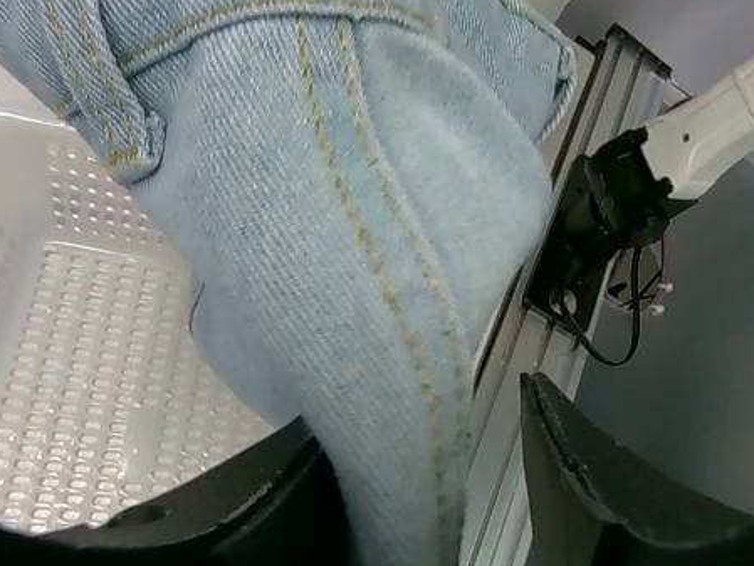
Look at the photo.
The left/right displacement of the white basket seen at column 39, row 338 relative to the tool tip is 11.2 inches left.
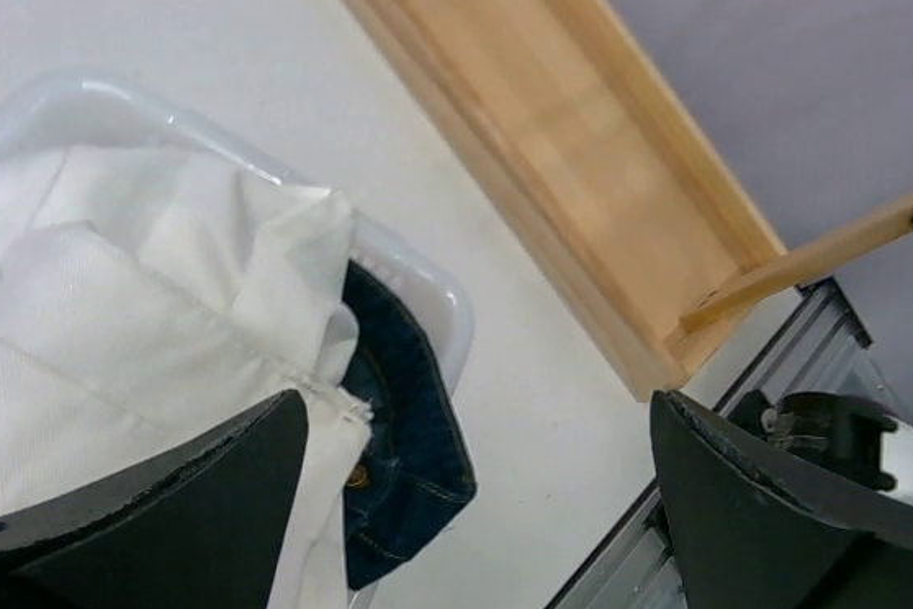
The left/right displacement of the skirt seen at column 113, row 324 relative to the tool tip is 5.4 inches left.
